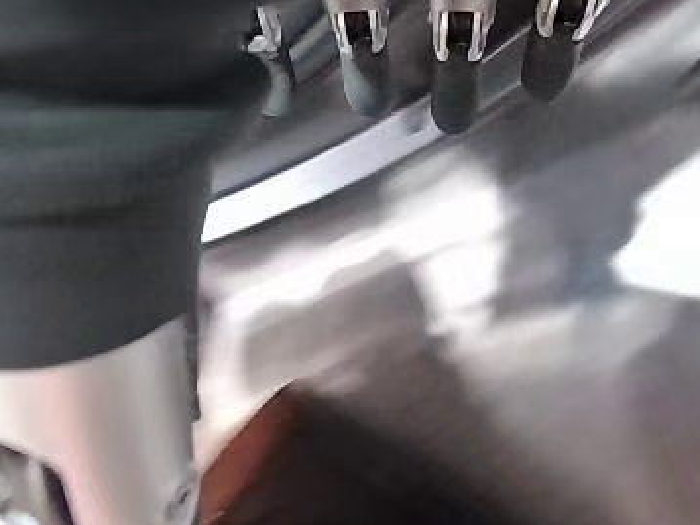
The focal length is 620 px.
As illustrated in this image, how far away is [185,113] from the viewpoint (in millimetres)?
63

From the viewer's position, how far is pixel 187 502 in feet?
0.341

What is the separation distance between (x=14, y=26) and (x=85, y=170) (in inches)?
0.57

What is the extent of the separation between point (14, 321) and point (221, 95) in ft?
0.111

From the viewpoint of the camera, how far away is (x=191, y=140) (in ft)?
0.212

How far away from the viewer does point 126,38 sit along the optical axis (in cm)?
5.4

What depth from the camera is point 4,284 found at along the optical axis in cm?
6.7

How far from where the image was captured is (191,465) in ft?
0.337

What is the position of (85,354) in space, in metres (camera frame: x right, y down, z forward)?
(-0.031, 0.011, 0.076)

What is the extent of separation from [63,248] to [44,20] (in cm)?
2.5

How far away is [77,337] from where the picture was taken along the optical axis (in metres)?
0.074

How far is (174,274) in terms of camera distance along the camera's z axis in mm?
77

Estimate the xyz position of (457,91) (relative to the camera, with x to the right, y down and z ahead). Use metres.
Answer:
(0.032, -0.052, 0.186)

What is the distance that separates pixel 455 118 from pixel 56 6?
162 millimetres

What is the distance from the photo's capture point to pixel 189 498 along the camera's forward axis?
0.103m

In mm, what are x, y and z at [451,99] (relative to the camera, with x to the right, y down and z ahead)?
(31, -50, 189)
